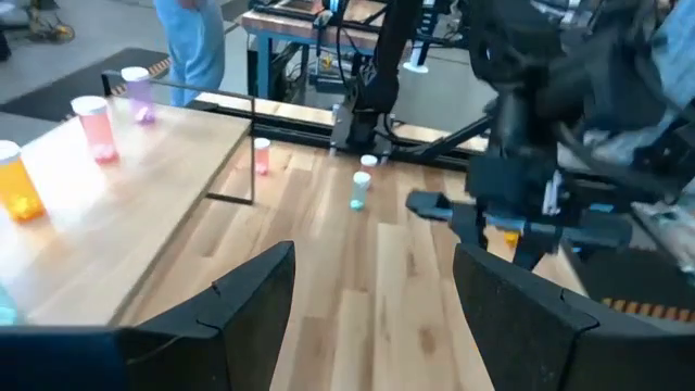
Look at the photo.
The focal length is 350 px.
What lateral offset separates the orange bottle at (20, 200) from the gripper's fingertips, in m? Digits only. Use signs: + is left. +0.278
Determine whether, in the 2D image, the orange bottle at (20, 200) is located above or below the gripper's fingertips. above
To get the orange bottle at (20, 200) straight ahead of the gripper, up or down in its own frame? down
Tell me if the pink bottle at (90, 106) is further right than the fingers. nope
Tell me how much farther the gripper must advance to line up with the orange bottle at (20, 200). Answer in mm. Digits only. 167
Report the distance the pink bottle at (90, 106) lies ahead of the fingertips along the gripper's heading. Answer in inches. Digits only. 9.8
